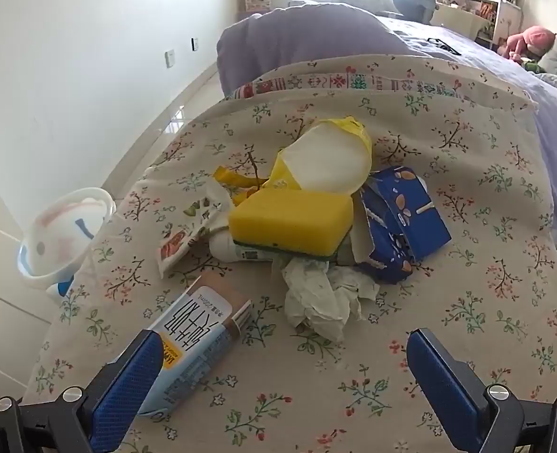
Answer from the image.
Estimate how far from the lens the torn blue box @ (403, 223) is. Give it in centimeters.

around 26.4 cm

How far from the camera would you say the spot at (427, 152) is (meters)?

around 0.301 m

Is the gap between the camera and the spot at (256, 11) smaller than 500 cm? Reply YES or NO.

YES

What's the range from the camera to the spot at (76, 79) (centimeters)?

around 62.9 cm

